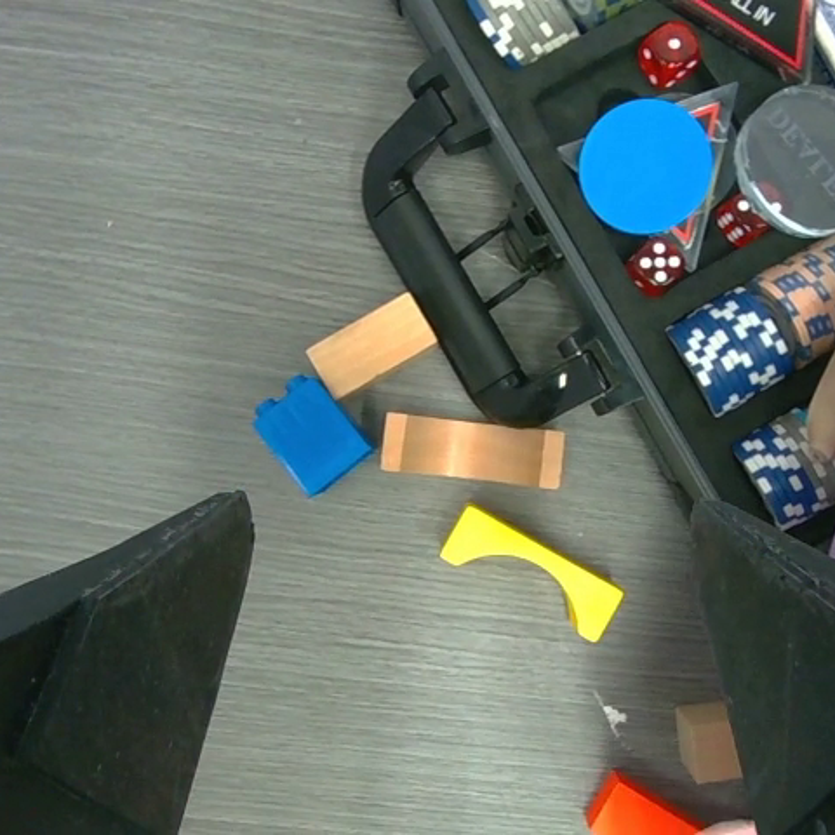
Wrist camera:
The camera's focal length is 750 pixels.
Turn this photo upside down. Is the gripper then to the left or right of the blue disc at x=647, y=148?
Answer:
Right
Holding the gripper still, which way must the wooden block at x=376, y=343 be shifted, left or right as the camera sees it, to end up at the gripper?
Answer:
Right
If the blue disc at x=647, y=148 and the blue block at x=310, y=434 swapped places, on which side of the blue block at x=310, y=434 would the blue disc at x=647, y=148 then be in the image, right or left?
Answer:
Left
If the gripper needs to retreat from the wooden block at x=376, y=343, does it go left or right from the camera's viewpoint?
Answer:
Right
